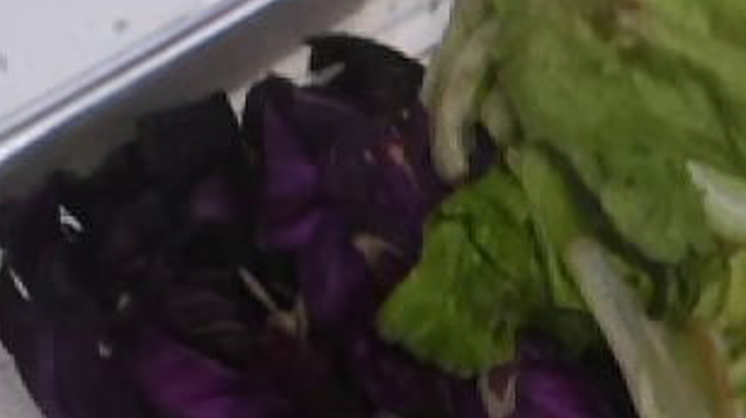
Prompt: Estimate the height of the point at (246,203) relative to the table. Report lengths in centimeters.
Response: 2.4

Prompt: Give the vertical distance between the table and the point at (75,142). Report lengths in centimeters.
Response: 2.8

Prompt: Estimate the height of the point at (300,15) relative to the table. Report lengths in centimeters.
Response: 1.9

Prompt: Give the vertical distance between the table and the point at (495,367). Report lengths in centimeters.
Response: 2.8

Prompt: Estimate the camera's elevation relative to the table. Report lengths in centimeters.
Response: 25.6

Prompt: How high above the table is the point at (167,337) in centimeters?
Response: 2.9

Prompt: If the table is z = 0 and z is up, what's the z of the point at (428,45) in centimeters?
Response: 0.0

